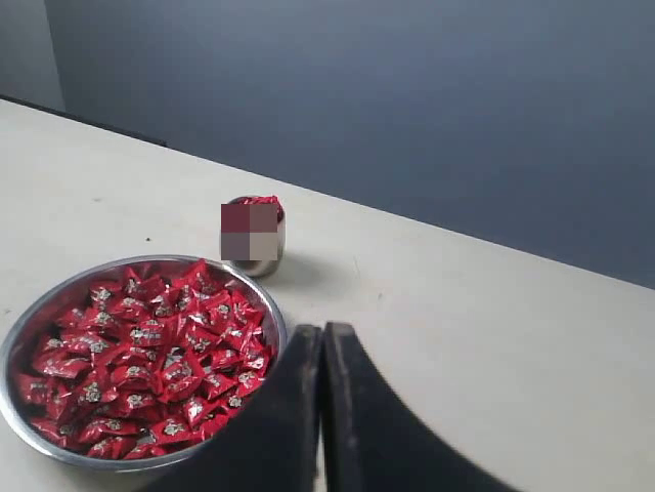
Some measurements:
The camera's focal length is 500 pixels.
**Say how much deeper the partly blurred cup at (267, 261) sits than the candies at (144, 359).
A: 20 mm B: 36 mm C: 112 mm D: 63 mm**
C

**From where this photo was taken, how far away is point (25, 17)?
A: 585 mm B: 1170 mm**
B

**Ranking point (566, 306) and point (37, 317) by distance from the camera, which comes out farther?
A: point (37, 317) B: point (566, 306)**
B

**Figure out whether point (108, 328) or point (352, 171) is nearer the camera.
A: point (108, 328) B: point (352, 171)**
A

